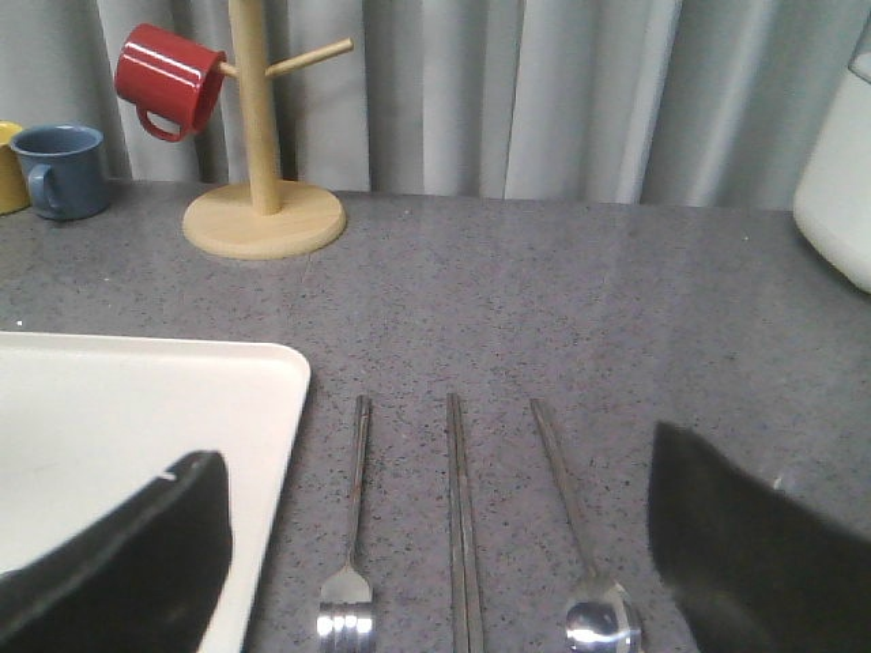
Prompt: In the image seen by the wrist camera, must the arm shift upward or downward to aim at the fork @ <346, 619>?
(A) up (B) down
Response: B

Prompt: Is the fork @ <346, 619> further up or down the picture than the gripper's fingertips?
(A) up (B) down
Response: B

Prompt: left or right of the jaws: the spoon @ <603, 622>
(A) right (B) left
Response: A

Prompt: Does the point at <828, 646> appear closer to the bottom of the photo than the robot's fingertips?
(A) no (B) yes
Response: B

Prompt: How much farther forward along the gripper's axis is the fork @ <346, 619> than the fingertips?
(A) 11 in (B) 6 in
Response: B

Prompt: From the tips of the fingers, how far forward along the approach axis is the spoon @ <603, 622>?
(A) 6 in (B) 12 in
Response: A

